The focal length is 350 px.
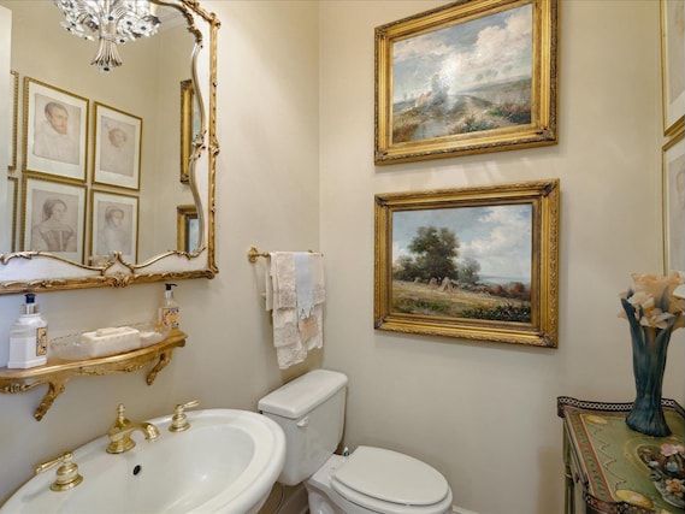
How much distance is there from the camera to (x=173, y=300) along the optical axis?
3.71 feet

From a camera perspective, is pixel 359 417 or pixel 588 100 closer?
pixel 588 100

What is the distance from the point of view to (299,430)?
4.72ft

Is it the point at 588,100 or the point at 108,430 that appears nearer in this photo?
the point at 108,430

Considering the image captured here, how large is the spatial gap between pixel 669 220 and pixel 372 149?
1.23 meters

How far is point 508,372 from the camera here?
5.22 ft

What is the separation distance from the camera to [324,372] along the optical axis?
1.87 meters

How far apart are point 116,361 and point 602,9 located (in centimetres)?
213

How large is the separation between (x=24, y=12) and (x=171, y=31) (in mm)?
420

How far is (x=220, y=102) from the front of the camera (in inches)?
52.5

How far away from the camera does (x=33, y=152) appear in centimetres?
81

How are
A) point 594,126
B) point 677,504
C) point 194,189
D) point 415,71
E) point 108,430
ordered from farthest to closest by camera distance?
point 415,71 > point 594,126 > point 194,189 > point 108,430 > point 677,504

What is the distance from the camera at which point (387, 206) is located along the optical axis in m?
1.81

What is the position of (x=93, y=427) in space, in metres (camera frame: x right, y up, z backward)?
(-0.71, -0.49, -0.96)

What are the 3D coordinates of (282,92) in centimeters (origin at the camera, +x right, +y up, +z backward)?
(-30, 81, -169)

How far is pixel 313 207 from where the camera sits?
75.8 inches

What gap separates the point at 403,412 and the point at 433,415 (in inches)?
6.0

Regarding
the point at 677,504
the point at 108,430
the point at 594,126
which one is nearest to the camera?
the point at 677,504

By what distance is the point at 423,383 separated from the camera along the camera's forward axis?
176cm

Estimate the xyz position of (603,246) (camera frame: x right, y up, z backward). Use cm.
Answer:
(104, 4, -144)

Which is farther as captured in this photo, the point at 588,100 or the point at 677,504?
the point at 588,100

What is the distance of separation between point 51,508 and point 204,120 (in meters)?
1.17

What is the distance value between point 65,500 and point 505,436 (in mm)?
1607
